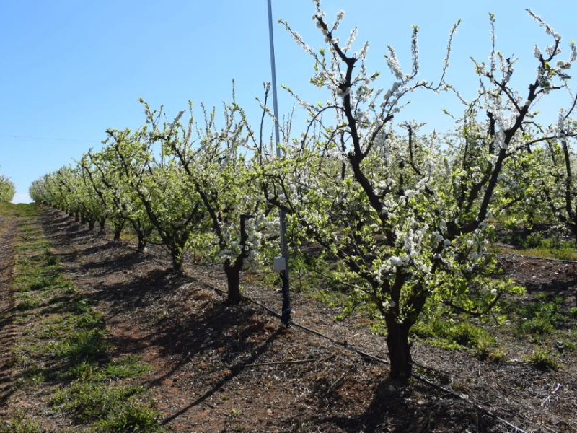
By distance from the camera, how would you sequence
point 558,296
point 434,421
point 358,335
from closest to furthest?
point 434,421
point 358,335
point 558,296

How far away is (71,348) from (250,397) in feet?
11.9

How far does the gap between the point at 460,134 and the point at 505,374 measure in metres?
4.92

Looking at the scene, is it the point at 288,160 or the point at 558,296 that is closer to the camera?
the point at 288,160

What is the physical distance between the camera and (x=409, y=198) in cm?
591

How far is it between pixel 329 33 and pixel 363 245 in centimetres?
263

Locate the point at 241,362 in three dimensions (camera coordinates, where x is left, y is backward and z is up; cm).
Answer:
(75, -763, -233)

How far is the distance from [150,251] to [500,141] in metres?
16.1

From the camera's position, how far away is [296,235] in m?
7.11

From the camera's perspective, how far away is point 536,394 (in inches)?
249

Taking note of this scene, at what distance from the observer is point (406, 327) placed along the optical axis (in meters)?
6.18

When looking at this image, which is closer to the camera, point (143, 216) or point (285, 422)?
point (285, 422)

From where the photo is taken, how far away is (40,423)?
5.58m

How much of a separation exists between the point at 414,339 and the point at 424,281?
10.7 ft

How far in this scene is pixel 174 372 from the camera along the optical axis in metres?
7.35

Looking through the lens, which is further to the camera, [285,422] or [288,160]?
[288,160]

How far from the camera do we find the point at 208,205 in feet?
34.9

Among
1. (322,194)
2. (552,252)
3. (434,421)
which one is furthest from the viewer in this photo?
(552,252)

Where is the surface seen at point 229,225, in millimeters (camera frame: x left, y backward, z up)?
(1326, -10707, -202)

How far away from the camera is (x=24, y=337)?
886cm

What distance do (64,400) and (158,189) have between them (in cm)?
840

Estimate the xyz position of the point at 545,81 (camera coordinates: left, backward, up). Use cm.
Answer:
(-284, -561, 150)

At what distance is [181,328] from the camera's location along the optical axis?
940 centimetres
